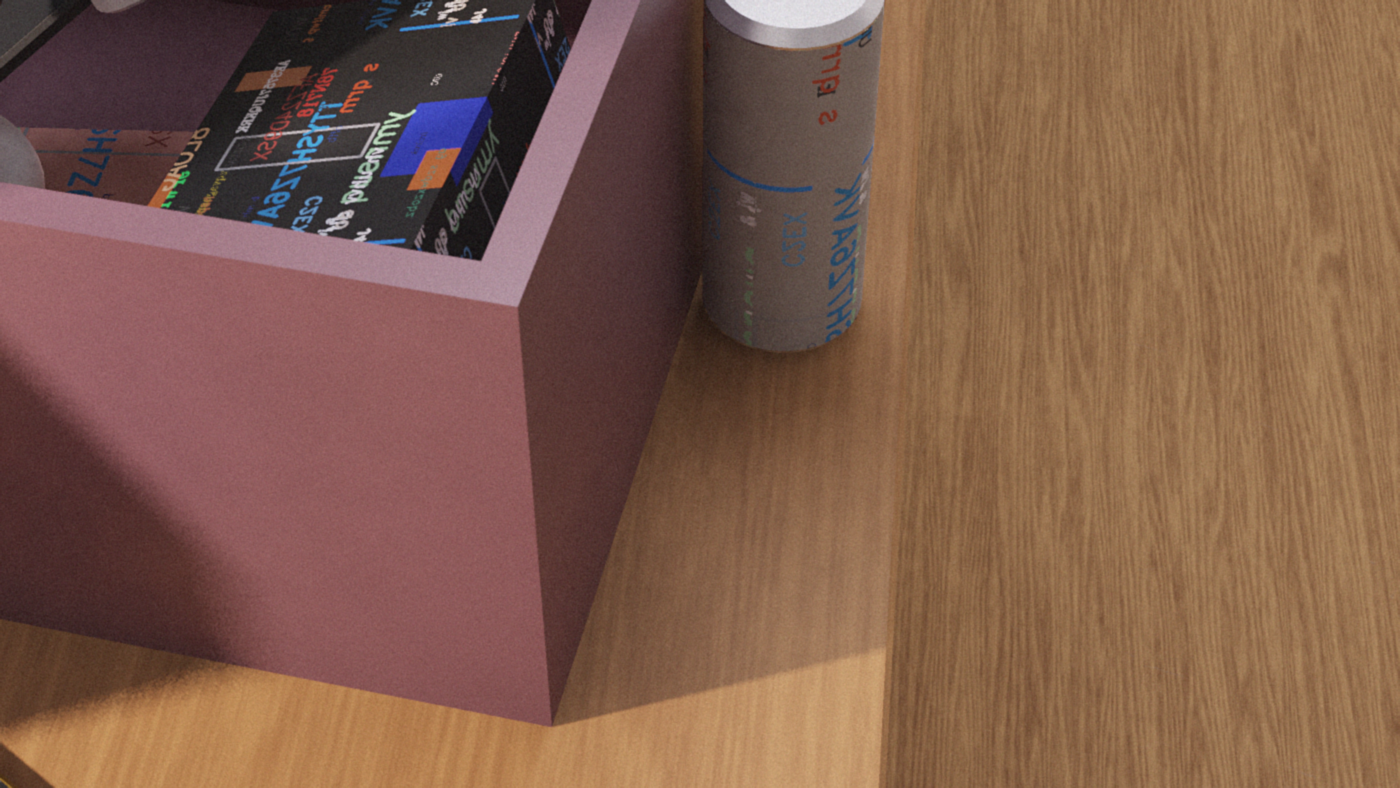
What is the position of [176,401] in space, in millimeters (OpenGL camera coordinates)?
(-133, -2, -578)

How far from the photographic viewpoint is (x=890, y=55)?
2.792ft

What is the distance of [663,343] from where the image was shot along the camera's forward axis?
2.372 ft

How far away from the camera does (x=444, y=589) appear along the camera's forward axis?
2.006ft

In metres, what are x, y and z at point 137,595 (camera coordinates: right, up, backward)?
(-0.160, -0.057, -0.648)

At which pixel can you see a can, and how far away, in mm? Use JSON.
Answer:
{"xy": [787, 166], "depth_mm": 682}

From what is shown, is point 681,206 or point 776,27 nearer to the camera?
point 776,27

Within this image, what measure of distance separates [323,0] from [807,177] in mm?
256

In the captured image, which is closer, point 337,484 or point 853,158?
point 337,484

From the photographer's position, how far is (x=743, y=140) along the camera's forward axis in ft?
2.233

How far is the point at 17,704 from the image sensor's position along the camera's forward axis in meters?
0.654

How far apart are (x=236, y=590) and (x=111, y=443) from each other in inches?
2.41

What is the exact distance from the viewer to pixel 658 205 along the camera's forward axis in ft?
2.213

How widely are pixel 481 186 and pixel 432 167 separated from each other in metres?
0.020

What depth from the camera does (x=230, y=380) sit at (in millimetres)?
567

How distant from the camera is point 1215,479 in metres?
1.681

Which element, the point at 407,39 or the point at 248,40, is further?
the point at 248,40

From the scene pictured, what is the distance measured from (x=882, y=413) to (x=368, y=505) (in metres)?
0.201
